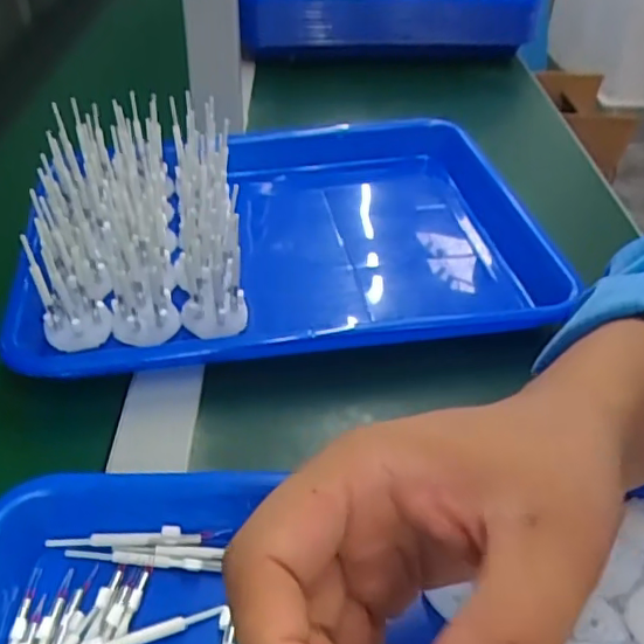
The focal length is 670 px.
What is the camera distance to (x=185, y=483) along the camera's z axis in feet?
0.942

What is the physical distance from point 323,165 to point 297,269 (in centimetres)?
13.5

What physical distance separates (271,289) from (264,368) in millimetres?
76

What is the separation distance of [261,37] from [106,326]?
0.447 metres

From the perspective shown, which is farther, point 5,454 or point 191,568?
point 5,454

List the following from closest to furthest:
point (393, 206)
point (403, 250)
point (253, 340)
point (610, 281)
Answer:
point (610, 281), point (253, 340), point (403, 250), point (393, 206)

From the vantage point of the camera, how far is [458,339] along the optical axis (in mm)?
398

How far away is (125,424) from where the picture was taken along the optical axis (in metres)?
0.348

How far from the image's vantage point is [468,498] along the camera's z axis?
0.183 metres

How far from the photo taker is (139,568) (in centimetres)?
28.1

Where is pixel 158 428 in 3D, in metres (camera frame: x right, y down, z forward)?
(-0.086, 0.056, 0.348)

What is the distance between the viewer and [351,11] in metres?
0.681

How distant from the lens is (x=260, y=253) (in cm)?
46.0

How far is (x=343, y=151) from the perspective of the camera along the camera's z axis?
548 mm

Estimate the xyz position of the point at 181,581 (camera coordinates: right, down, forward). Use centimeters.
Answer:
(-5.9, 10.9, 27.8)

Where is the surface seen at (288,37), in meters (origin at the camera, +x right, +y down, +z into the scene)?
(-0.037, -0.305, 0.720)

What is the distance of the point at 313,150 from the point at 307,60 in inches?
10.21

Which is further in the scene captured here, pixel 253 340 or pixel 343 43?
pixel 343 43

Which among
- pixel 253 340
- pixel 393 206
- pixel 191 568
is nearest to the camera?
pixel 191 568

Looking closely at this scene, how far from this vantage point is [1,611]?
26.0 cm

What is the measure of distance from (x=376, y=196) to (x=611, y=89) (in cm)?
175.7

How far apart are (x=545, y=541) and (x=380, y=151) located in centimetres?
43.1
